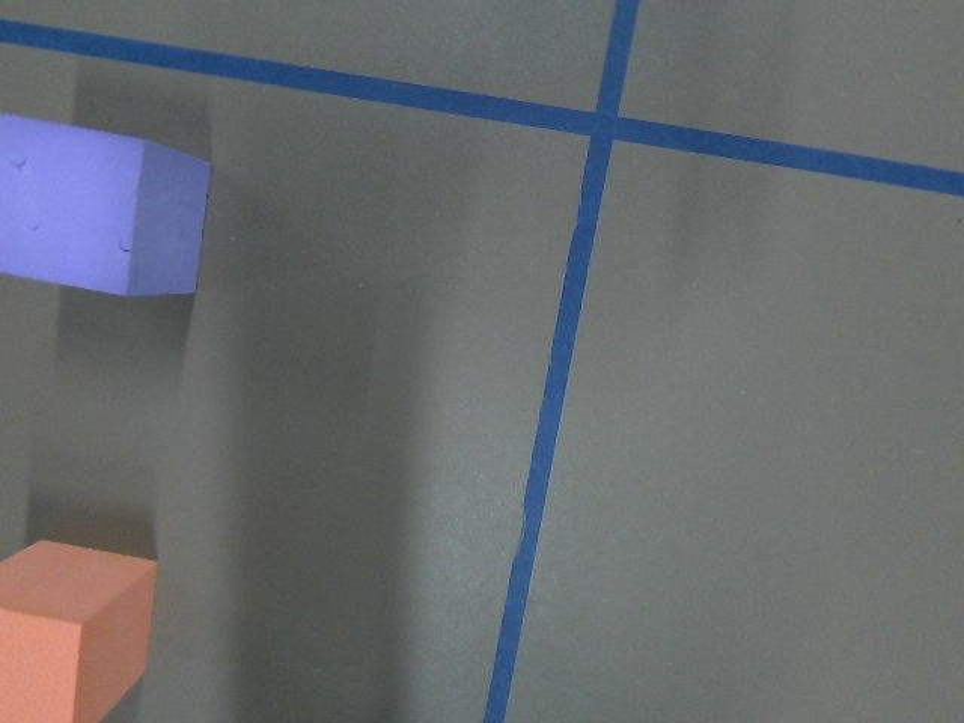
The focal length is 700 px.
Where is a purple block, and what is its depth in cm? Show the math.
Position in the image: (101, 210)
Edge pixels: (83, 287), (110, 134)
Apparent size = √((110 − 83)² + (287 − 134)²) = 155 px
Actual size ≈ 5.9 cm
Depth = focal length × actual size ÷ apparent size = 700 × 5.9 ÷ 155 = 26.6 cm
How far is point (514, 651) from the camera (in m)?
0.34
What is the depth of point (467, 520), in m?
0.34
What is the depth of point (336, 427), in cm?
33.3
